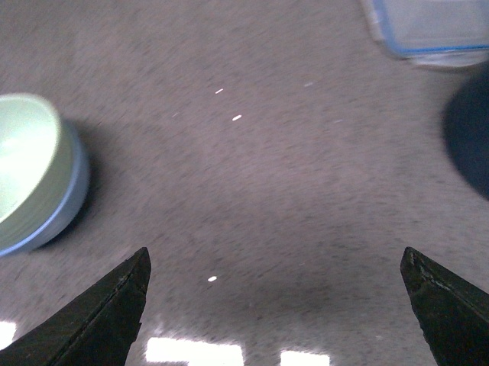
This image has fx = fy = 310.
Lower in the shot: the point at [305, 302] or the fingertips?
the point at [305, 302]
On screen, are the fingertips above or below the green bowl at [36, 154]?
below
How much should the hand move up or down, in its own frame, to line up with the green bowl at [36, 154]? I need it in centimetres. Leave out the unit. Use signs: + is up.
-4.1
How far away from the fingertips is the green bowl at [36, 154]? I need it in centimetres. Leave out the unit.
26.4
